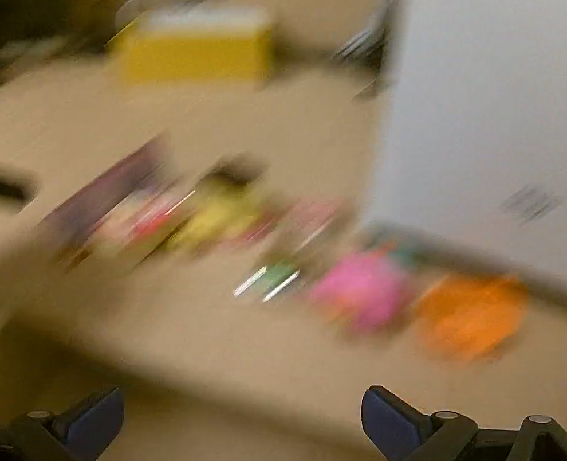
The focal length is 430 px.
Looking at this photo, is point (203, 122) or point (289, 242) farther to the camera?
point (203, 122)

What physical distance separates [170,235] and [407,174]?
0.18 meters

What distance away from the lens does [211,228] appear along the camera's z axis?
33.2 cm

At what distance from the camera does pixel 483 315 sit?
0.27 metres

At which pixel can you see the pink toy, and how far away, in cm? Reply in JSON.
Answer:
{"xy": [361, 293], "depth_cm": 26.6}

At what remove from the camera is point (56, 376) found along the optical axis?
24.3 centimetres

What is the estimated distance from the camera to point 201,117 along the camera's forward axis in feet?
1.70

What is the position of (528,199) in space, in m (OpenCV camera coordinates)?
(0.156, -0.024, 0.240)

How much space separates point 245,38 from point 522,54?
460 millimetres

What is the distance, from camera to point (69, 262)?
0.990ft

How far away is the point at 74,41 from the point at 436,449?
930mm

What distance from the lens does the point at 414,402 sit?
0.775 ft

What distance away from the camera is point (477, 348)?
256 millimetres

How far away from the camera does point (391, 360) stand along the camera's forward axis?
0.26 metres

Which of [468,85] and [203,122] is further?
[203,122]

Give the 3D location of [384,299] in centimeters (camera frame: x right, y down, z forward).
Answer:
(6.4, 4.3, 26.4)

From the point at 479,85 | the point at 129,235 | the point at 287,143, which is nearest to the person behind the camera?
the point at 479,85

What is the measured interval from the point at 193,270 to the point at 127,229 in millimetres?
67
